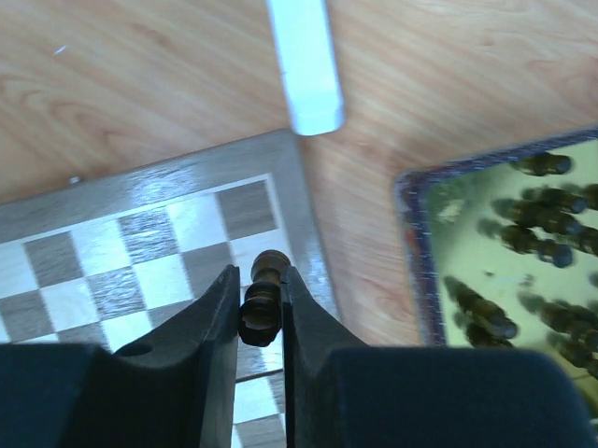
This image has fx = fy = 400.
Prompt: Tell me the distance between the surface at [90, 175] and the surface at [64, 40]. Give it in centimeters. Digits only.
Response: 8.3

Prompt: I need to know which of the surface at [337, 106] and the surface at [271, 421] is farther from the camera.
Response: surface at [271, 421]

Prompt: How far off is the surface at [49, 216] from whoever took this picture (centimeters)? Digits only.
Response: 23.2

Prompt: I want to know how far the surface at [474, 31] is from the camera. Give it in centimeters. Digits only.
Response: 24.6

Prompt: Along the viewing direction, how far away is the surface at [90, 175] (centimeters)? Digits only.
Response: 25.3

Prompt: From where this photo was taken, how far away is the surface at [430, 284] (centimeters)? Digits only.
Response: 22.4

